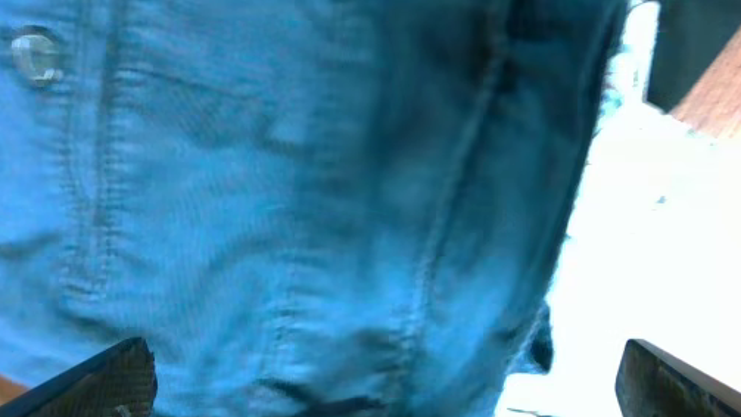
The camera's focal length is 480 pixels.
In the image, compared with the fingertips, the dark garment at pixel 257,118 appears higher.
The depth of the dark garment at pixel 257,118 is 201mm.
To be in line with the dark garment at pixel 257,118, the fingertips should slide 55mm left.
